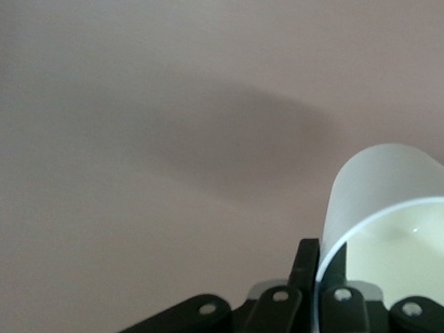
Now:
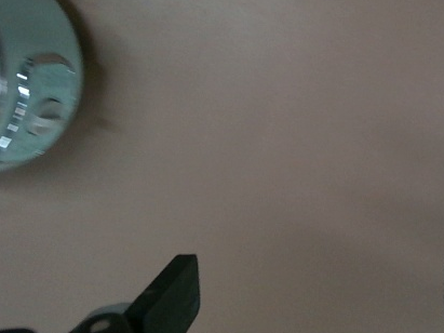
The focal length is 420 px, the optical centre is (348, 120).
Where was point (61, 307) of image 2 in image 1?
out of view
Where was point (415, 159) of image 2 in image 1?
[296, 93]
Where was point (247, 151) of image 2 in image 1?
out of view
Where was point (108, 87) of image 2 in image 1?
out of view
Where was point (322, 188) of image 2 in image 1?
[133, 152]
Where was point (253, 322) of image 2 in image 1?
out of view
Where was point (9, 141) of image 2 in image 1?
out of view
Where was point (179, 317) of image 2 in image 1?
on the gripper
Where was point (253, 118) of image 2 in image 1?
out of view
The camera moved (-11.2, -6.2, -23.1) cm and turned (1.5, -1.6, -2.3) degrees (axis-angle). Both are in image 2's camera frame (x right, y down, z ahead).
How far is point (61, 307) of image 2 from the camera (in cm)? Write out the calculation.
Same point in image 1: out of view, so can't triangulate
Depth by eye ≈ 53.9 cm
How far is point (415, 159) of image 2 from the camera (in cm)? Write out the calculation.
Same point in image 1: (296, 93)
Lens distortion: small
Corrected for the turn = (296, 93) rotated by (-1.5, 1.6, 2.3) degrees = (309, 102)
Disparity in x = 309 - 415 = -106 px
Pixels from centre = 309 - 348 = -39 px
Depth = (focal length · move right - pixels from centre · move ahead) / disparity = (420 · (-11.2) - (-39) · (-23.1)) / (-106) = (-4704 - 900.9) / (-106) = -5604.9 / (-106) = 52.9 cm
